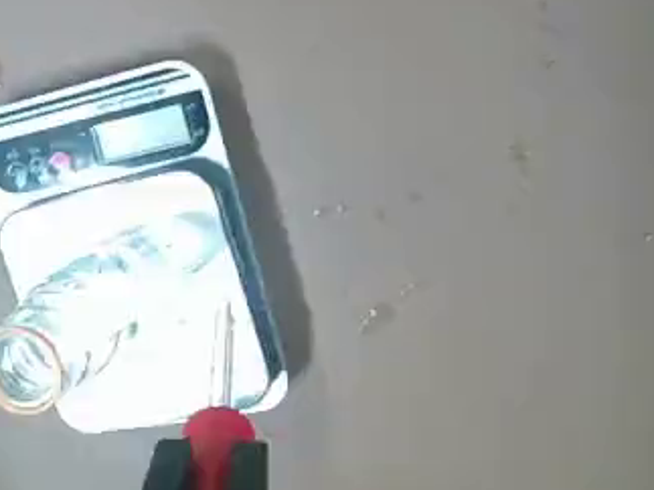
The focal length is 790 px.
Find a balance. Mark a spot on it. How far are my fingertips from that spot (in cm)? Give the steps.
Where the fingertips would meet: at (214, 478), depth ≈ 15.6 cm
Balance: at (108, 185), depth ≈ 43.3 cm
Forward = object depth − fingertip depth = 43.3 − 15.6 = 27.7 cm
Right of the fingertips ≈ -7.4 cm
Down from the fingertips ≈ -6.5 cm
Distance = √(forward² + right² + down²) = √(27.7² + (-7.4)² + (-6.5)²) = 29.4 cm
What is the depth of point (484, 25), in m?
0.395
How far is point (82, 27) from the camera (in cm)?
44.2
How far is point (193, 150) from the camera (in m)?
0.423
